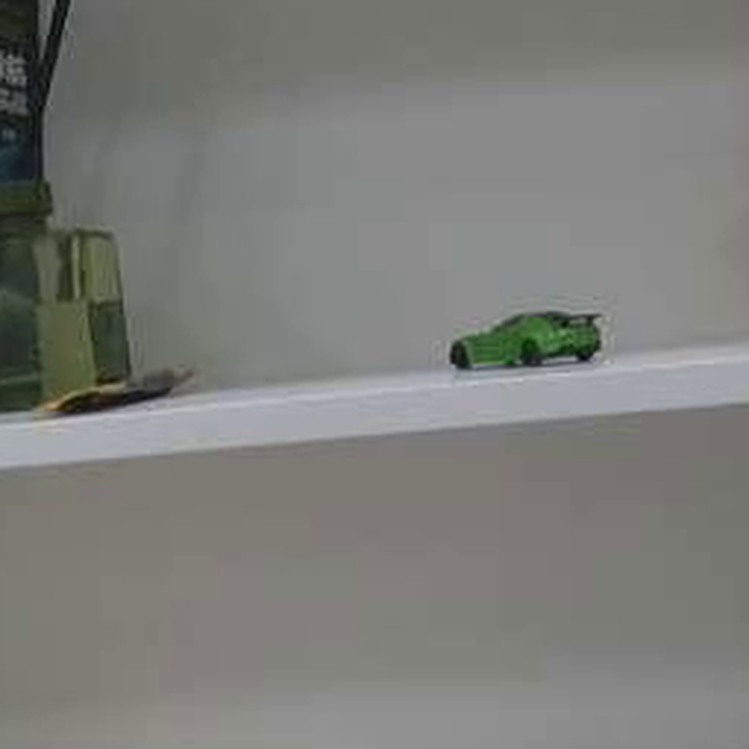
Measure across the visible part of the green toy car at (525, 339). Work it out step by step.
Physical size ≈ 7.5 cm
Edge pixels: (452, 345), (602, 334)
Apparent size = √((602 - 452)² + (345 - 334)²) = 150 px
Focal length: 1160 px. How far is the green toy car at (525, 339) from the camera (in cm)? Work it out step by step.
Distance from the camera = focal length · physical size / apparent size = 1160 · 7.5 / 150 = 58.0 cm
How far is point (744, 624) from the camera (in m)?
0.709
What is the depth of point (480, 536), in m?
0.713
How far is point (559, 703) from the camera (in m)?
0.727
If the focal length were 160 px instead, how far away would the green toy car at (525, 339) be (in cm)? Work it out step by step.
Distance from the camera = focal length · physical size / apparent size = 160 · 7.5 / 150 = 8.0 cm
